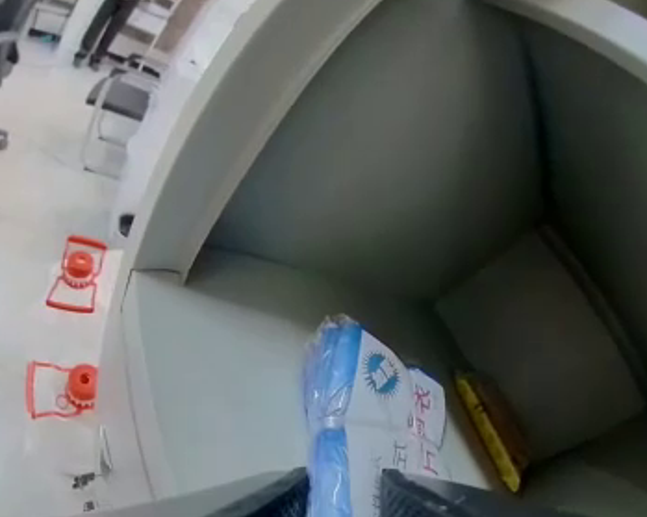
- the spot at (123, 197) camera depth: 117 cm
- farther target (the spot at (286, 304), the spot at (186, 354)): the spot at (286, 304)
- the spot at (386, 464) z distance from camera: 9 cm
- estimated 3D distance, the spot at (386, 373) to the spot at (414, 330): 18 cm
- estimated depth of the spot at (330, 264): 23 cm
